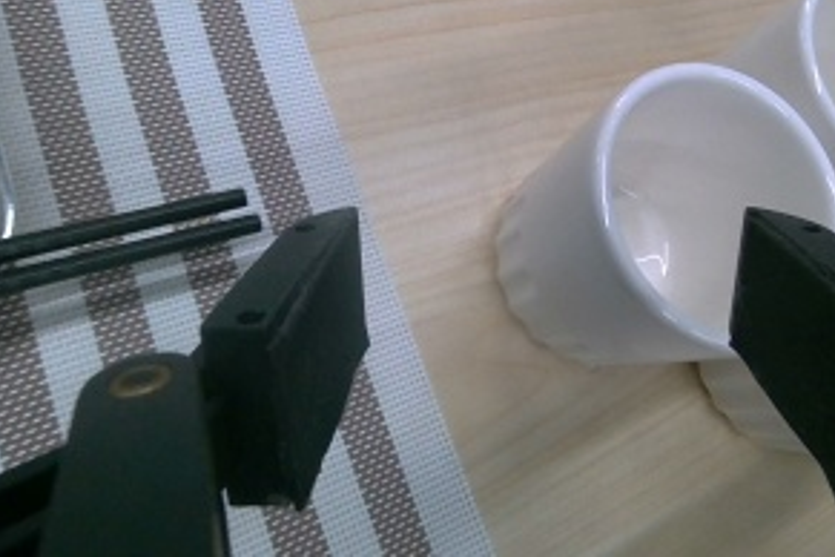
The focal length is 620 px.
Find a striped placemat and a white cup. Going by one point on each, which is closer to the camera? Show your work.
Striped placemat: at (150, 90), depth: about 16.4 cm
White cup: at (641, 176), depth: about 18.5 cm
Depths: 16.4 < 18.5
Closer to the camera: striped placemat
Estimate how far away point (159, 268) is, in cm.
15.3
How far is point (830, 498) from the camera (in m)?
0.197
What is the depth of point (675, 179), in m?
0.177
